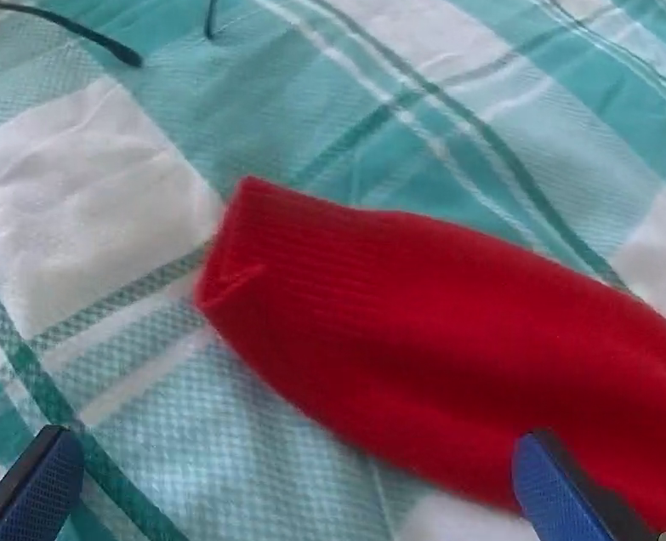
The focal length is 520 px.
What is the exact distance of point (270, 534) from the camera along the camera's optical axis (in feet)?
0.35

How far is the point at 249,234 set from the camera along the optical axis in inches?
5.55

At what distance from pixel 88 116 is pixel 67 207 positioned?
39 mm

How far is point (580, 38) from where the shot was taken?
0.26 metres

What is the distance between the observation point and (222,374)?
12.6 centimetres

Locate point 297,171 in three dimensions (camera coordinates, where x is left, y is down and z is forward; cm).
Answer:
(1.1, -3.1, 16.4)

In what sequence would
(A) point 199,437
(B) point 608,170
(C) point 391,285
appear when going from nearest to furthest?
1. (A) point 199,437
2. (C) point 391,285
3. (B) point 608,170

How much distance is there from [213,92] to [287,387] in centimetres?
10.5

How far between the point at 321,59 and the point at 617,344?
14.5 cm

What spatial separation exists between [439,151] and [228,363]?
0.10m

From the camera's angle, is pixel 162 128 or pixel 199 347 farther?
pixel 162 128

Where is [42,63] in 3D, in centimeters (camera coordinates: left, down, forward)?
(10.6, -7.8, 16.3)

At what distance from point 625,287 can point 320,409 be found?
0.12 meters

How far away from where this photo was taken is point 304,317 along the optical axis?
134 mm

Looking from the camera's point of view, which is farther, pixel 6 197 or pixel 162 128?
pixel 162 128

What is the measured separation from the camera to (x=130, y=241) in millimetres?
137

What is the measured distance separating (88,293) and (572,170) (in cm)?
18.0

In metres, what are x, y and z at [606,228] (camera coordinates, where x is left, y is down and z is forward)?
(-0.107, -0.017, 0.185)

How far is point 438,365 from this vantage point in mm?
137

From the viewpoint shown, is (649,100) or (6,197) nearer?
(6,197)

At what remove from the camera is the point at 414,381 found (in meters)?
0.14

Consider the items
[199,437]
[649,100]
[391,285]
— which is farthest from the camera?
[649,100]

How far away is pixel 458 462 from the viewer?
0.13m
